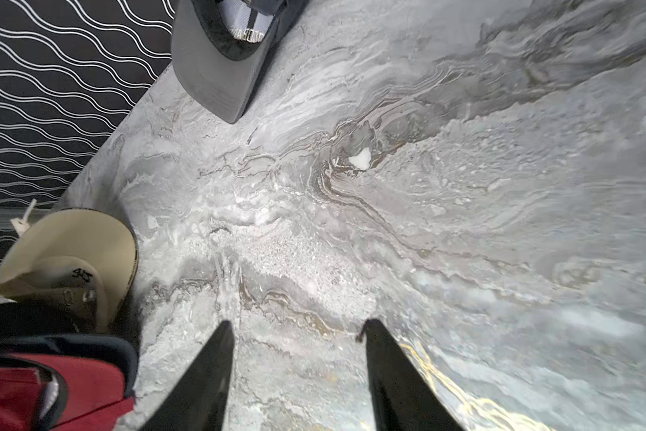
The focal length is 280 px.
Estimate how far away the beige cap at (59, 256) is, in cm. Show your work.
True span ≈ 18.3 cm
Opposite edges: (16, 241), (131, 283)
Apparent span = √((131 − 16)² + (283 − 241)²) = 122 px
Distance = focal length × true span / apparent span = 280 × 18.3 / 122 = 42.0 cm
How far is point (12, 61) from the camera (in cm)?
41.5
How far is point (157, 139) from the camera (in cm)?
45.9
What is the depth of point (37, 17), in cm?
37.7
